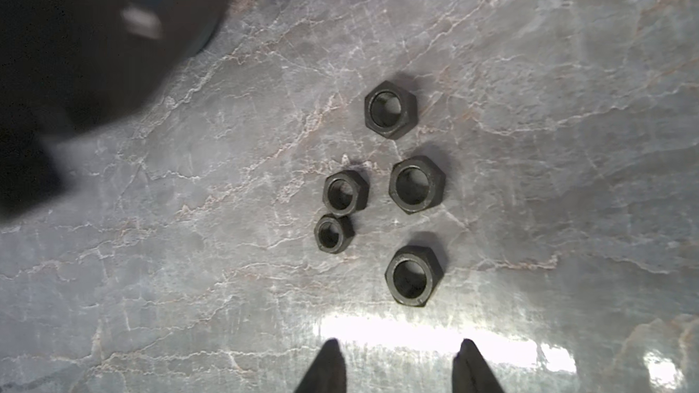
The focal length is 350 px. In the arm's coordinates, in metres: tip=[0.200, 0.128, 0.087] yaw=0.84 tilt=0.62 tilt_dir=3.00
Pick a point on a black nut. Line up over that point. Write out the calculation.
Black nut: at (390, 103)
Where the gripper would land: (454, 286)
Gap right in the picture ≈ -0.031 m
Gap up in the picture ≈ 0.082 m
Picture right, in the arm's axes = (cos(yaw), sin(yaw)) = (cos(0.84), sin(0.84)) = (0.667, 0.745)
Picture up, in the arm's axes = (-sin(yaw), cos(yaw)) = (-0.745, 0.667)
Move = gap right × picture right + gap up × picture up = -0.031 × (0.667, 0.745) + 0.082 × (-0.745, 0.667) = (-0.082, 0.032) m
Goal = tip + move = (0.200, 0.128) + (-0.082, 0.032) = (0.118, 0.160) m
Distance to move = √((-0.082)² + 0.032²) = 0.088 m
Lined up before moving (within 0.02 m)? 0.088 ≥ 0.02, so no
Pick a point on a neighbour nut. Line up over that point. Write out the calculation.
Neighbour nut: at (335, 232)
Where the gripper would land: (454, 286)
Gap right in the picture ≈ -0.063 m
Gap up in the picture ≈ 0.021 m
Picture right, in the arm's axes = (cos(yaw), sin(yaw)) = (cos(0.84), sin(0.84)) = (0.667, 0.745)
Picture up, in the arm's axes = (-sin(yaw), cos(yaw)) = (-0.745, 0.667)
Move = gap right × picture right + gap up × picture up = -0.063 × (0.667, 0.745) + 0.021 × (-0.745, 0.667) = (-0.058, -0.033) m
Goal = tip + move = (0.200, 0.128) + (-0.058, -0.033) = (0.142, 0.095) m
Distance to move = √((-0.058)² + (-0.033)²) = 0.067 m
Lined up before moving (within 0.02 m)? 0.067 ≥ 0.02, so no
